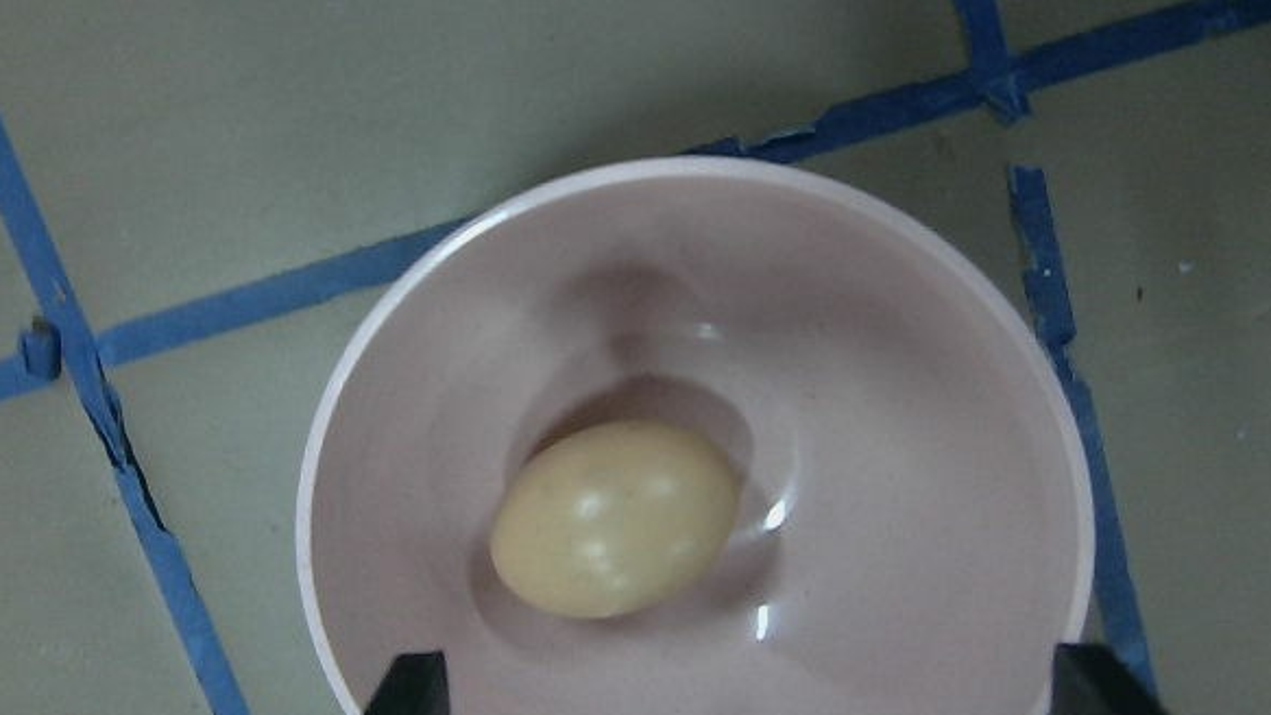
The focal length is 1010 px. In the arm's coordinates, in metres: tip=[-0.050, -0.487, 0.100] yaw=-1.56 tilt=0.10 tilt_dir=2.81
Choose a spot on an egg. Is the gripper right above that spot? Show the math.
Egg: at (618, 517)
Where the gripper would land: (729, 503)
Error right in the picture ~ -0.025 m
Error up in the picture ~ 0.000 m
Picture right, in the arm's axes = (cos(yaw), sin(yaw)) = (cos(-1.56), sin(-1.56)) = (0.011, -1.000)
Picture up, in the arm's axes = (-sin(yaw), cos(yaw)) = (1.000, 0.011)
Move = error right * picture right + error up * picture up = -0.025 * (0.011, -1.000) + 0.000 * (1.000, 0.011) = (0.000, 0.025) m
New position = tip + move = (-0.050, -0.487) + (0.000, 0.025) = (-0.050, -0.462) m
Distance to move = sqrt(0.000**2 + 0.025**2) = 0.025 m
Lined up (within 0.02 m)? 0.025 >= 0.02, so no
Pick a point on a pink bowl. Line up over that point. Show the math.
Pink bowl: at (849, 681)
Where the gripper would land: (729, 503)
Error right in the picture ~ 0.028 m
Error up in the picture ~ -0.038 m
Picture right, in the arm's axes = (cos(yaw), sin(yaw)) = (cos(-1.56), sin(-1.56)) = (0.011, -1.000)
Picture up, in the arm's axes = (-sin(yaw), cos(yaw)) = (1.000, 0.011)
Move = error right * picture right + error up * picture up = 0.028 * (0.011, -1.000) + (-0.038) * (1.000, 0.011) = (-0.038, -0.028) m
New position = tip + move = (-0.050, -0.487) + (-0.038, -0.028) = (-0.088, -0.515) m
Distance to move = sqrt((-0.038)**2 + (-0.028)**2) = 0.047 m
Lined up to begin with (within 0.02 m)? 0.047 >= 0.02, so no
